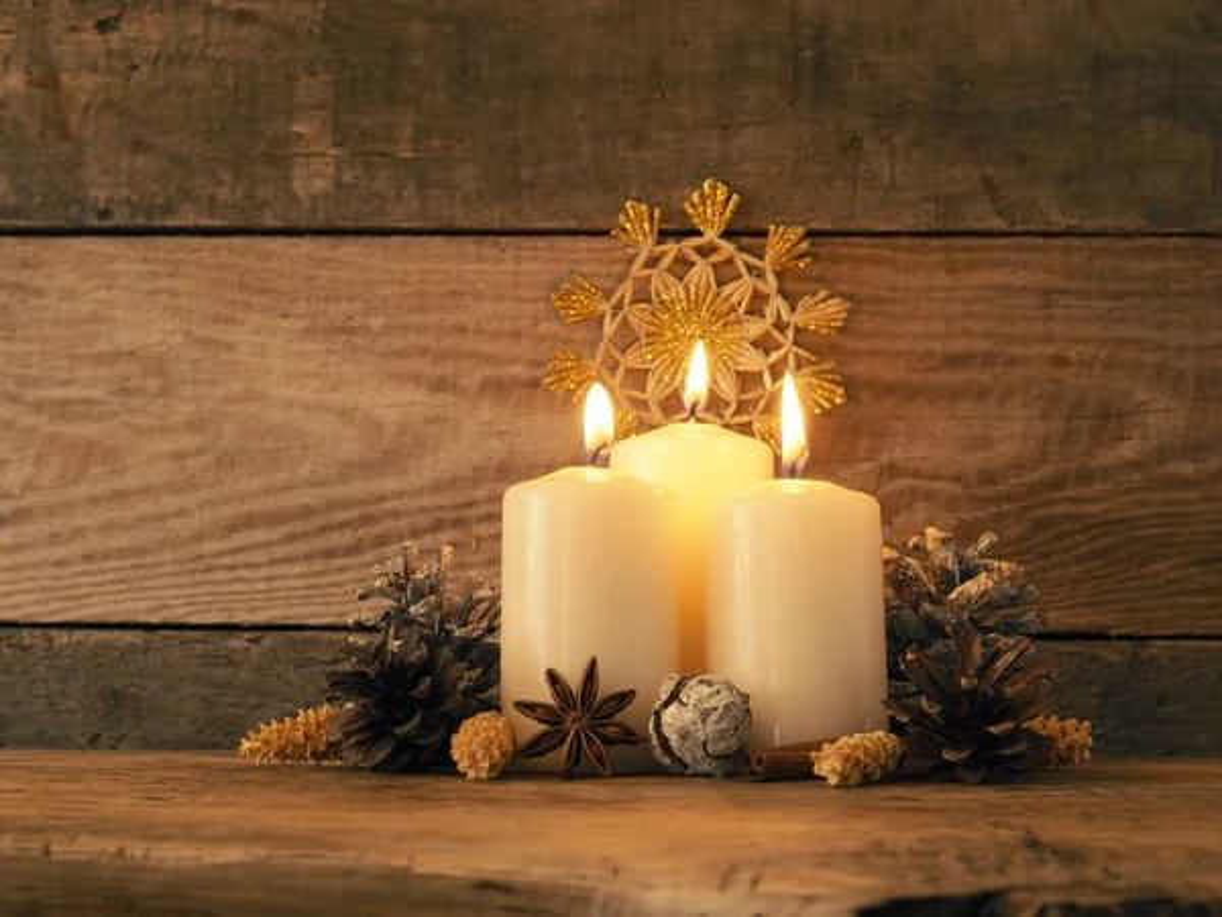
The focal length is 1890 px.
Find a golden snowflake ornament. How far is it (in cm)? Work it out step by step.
Location: (699, 314)
Edge pixels: (561, 314), (838, 327)
Apparent size = sqrt((838 - 561)**2 + (327 - 314)**2) = 277 px
True size ~ 11.5 cm
Depth = focal length * true size / apparent size = 1890 * 11.5 / 277 = 78.5 cm
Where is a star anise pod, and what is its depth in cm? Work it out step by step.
Location: (579, 722)
Edge pixels: (518, 712), (642, 736)
Apparent size = sqrt((642 - 518)**2 + (736 - 712)**2) = 126 px
True size ~ 4.1 cm
Depth = focal length * true size / apparent size = 1890 * 4.1 / 126 = 61.5 cm
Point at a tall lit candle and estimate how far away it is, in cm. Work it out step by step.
Location: (587, 585)
Edge pixels: (591, 390), (620, 769)
Apparent size = sqrt((620 - 591)**2 + (769 - 390)**2) = 380 px
True size ~ 12.5 cm
Depth = focal length * true size / apparent size = 1890 * 12.5 / 380 = 62.2 cm
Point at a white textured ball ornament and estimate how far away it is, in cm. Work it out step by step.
Location: (701, 726)
Edge pixels: (664, 681), (738, 771)
Apparent size = sqrt((738 - 664)**2 + (771 - 681)**2) = 117 px
True size ~ 3.7 cm
Depth = focal length * true size / apparent size = 1890 * 3.7 / 117 = 59.8 cm
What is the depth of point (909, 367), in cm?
78.3
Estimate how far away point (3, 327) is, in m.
0.804
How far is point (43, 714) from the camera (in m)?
0.780
